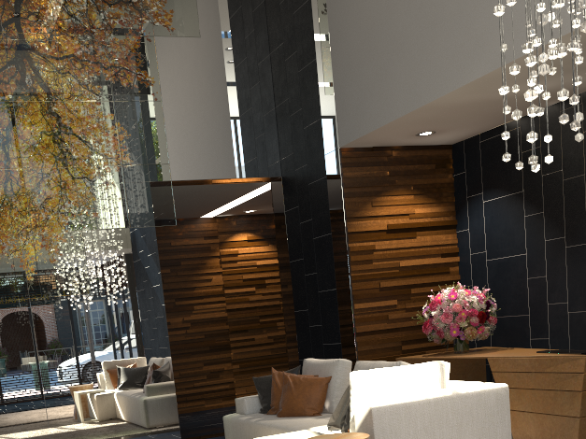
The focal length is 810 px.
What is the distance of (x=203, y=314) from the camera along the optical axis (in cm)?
1198

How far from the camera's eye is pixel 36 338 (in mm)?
8146

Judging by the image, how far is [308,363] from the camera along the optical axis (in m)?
7.06

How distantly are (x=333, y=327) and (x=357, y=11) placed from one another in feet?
9.55

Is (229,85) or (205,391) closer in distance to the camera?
(229,85)

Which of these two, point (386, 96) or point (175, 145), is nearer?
point (386, 96)

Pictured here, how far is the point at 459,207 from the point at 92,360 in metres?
4.11

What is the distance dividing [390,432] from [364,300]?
3454 mm

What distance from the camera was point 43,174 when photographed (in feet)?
24.8

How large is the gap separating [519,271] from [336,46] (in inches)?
107

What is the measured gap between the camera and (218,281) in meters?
12.1

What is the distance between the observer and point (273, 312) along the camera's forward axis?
12.4 m

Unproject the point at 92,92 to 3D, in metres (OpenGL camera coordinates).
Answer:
(-1.82, 1.11, -7.86)

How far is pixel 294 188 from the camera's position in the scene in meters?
9.26

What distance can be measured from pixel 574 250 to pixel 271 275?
19.5 ft

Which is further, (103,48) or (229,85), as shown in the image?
(229,85)

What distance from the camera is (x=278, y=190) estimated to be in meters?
9.64

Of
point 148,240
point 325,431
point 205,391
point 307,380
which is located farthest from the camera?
point 205,391

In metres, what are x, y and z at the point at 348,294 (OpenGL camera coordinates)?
(0.56, -0.74, -8.23)

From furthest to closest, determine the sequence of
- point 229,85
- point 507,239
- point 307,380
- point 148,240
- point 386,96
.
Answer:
point 229,85
point 148,240
point 507,239
point 386,96
point 307,380

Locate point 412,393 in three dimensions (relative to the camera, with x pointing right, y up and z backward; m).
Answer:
(0.78, -1.10, -5.18)

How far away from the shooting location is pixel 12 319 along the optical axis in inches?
318

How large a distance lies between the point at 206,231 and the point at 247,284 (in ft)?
3.22
